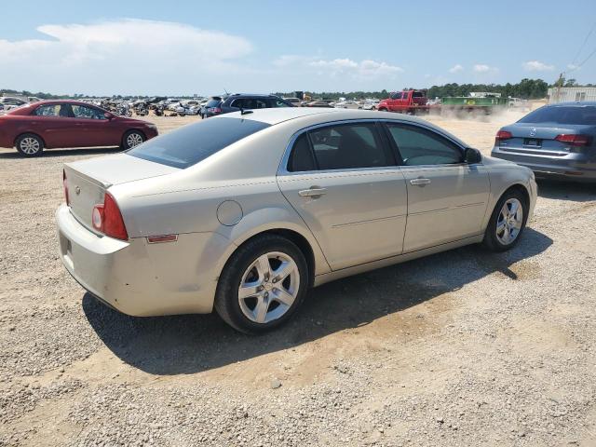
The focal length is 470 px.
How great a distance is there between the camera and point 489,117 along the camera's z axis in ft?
119

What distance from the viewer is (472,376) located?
2986 millimetres

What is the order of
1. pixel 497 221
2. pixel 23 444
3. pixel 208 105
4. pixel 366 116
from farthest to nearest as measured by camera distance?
pixel 208 105, pixel 497 221, pixel 366 116, pixel 23 444

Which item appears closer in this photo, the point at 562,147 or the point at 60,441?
the point at 60,441

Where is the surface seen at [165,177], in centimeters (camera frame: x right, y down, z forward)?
(-86, -30, 305)

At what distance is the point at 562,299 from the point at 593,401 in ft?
4.91

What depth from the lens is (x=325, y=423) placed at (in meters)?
2.56

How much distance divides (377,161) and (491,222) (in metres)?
1.80

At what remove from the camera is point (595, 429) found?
2549mm

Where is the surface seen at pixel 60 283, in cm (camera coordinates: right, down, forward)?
(-213, 54, 421)

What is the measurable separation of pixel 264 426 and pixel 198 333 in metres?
1.11

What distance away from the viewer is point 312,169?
140 inches

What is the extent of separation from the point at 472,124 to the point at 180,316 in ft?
103

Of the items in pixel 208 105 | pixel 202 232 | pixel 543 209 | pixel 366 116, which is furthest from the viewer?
pixel 208 105

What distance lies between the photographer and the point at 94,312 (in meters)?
3.71

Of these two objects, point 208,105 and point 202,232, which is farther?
point 208,105

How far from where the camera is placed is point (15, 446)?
2352mm

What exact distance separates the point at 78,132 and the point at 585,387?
13.0 m

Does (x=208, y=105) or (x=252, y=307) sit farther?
(x=208, y=105)

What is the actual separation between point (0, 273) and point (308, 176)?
3124mm

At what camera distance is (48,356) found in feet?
10.2

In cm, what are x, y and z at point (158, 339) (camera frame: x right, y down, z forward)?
(-100, 84, 338)

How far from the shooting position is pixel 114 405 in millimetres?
2658
